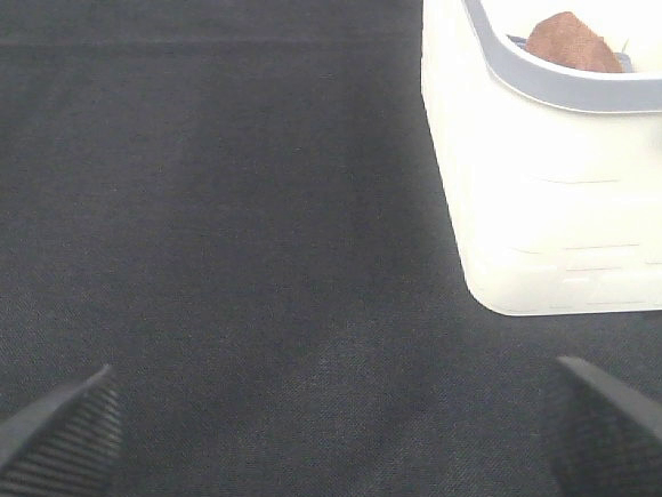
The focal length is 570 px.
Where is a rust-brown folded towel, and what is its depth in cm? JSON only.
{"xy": [575, 45], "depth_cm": 47.3}
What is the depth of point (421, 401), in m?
0.38
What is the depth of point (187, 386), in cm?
39.4
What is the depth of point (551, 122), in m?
0.28
